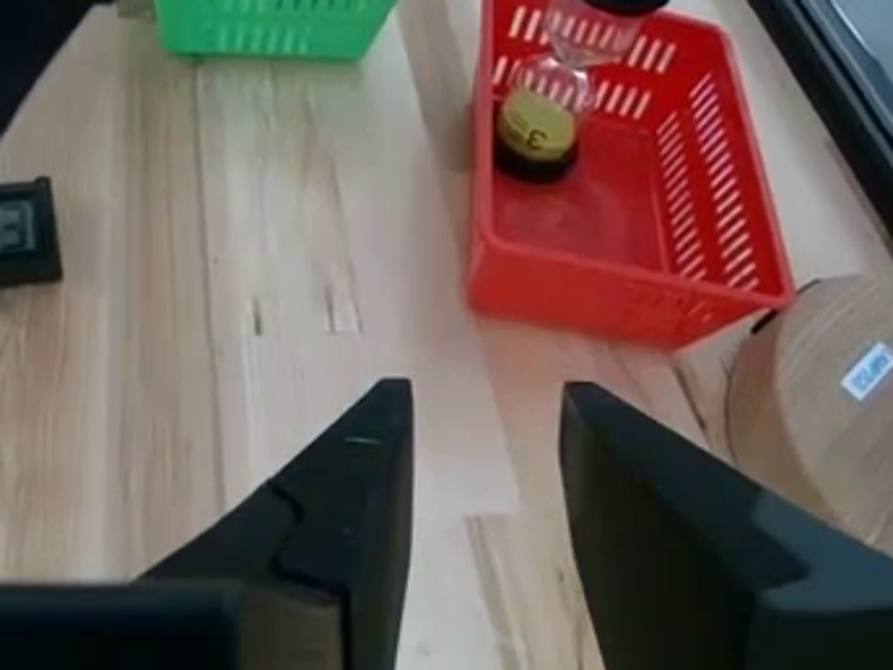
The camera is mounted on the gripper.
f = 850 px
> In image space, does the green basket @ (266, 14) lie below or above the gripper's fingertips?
The green basket @ (266, 14) appears above the gripper's fingertips in the picture.
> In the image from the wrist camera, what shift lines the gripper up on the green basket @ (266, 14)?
7.0 cm to the left and 3.3 cm up, roughly.
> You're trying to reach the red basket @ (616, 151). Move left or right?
My answer: right.
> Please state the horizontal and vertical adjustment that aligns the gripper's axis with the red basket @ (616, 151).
The alignment correction needed for the red basket @ (616, 151) in the tool frame is 8.6 cm to the right and 3.0 cm down.
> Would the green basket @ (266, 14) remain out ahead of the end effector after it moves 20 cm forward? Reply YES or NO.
YES
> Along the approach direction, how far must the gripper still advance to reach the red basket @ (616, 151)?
Roughly 29.5 cm.
